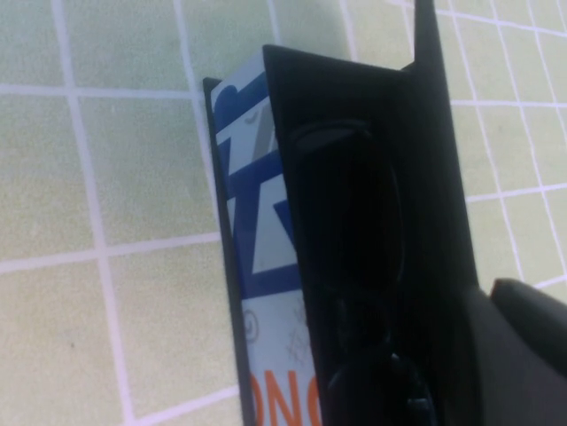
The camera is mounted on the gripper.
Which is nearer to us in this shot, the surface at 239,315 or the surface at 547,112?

The surface at 239,315

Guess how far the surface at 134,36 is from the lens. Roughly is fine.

About 17 cm

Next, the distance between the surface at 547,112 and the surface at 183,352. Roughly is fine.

About 27 cm

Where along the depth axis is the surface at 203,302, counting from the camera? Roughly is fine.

About 16 cm

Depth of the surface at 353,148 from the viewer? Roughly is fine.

About 18 cm

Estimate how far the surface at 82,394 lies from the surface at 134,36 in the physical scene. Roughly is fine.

About 11 cm

